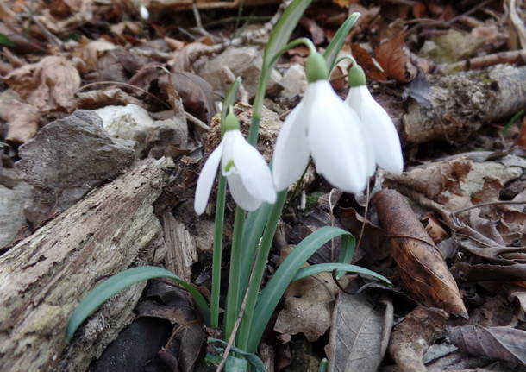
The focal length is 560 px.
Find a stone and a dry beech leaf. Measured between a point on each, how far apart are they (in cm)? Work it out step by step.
Stone: pixel (70, 161), depth ≈ 21.8 cm
Dry beech leaf: pixel (417, 255), depth ≈ 20.0 cm
Gap across the image ≈ 13.5 cm
Depth gap = 21.8 − 20.0 = 1.8 cm
Total distance = √(gap across the image² + depth gap²) = √(13.5² + 1.8²) = 13.6 cm
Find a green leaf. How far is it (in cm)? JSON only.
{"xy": [124, 283], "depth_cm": 15.4}
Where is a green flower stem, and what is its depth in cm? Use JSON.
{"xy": [260, 269], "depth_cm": 16.2}
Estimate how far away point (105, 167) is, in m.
0.220
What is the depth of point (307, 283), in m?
0.207
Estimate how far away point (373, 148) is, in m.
0.141
